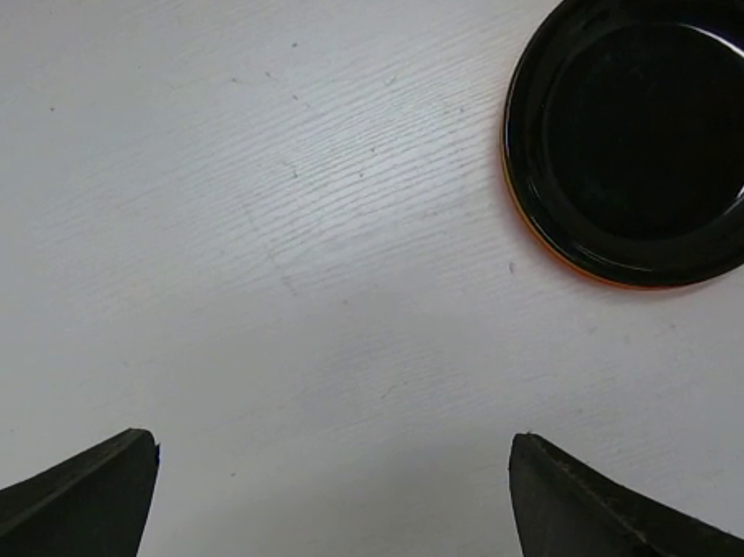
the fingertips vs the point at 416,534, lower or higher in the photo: higher
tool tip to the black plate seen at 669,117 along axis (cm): 21
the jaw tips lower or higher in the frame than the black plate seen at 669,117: lower
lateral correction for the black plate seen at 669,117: right
